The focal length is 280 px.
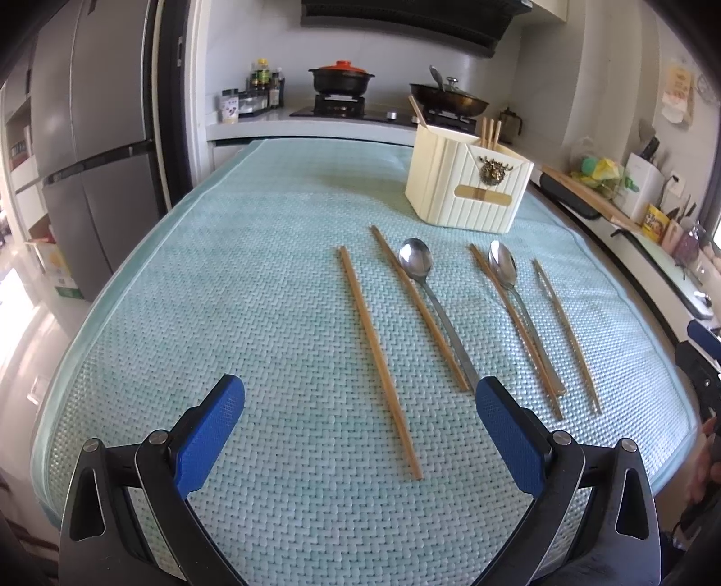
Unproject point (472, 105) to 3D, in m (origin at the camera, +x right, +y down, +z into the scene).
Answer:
(0.416, -0.701, 0.773)

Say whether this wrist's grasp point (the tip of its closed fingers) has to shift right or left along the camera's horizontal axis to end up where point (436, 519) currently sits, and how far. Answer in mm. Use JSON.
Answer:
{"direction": "right", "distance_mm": 44}

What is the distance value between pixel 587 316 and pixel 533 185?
0.634 m

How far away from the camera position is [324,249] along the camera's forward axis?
29.5 centimetres

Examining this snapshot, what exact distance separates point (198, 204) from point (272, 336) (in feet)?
0.947

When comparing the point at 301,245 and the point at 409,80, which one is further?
the point at 409,80

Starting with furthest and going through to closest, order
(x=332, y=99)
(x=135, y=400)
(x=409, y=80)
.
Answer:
(x=409, y=80) → (x=332, y=99) → (x=135, y=400)

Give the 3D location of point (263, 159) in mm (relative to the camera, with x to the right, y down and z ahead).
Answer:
(-206, -302, 529)

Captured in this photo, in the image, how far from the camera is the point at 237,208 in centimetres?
34.9

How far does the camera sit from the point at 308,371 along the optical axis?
0.610 ft

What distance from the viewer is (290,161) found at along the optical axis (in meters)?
0.520

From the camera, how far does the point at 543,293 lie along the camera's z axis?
288 millimetres

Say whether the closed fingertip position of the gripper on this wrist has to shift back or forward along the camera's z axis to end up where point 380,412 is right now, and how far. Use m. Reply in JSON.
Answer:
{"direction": "forward", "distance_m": 0.036}

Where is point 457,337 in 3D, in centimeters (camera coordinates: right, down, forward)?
(8.1, 3.2, 21.6)

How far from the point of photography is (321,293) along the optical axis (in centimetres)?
24.4

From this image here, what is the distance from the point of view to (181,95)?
0.491 metres

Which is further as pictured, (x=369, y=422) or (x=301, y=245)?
(x=301, y=245)

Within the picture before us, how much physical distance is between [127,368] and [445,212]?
395mm

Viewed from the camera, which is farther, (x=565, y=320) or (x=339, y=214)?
(x=339, y=214)

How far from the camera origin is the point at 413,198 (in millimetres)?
397

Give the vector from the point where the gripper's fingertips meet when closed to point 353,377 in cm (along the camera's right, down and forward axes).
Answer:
(-0.3, 2.0, 5.6)

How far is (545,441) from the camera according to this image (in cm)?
6.2

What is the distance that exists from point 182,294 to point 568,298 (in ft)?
1.459

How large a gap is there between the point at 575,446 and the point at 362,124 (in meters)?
0.818

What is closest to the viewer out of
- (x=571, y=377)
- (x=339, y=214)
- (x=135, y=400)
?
(x=135, y=400)

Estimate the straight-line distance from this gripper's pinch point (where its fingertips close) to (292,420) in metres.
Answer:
0.063

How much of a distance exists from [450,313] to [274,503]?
20.5 centimetres
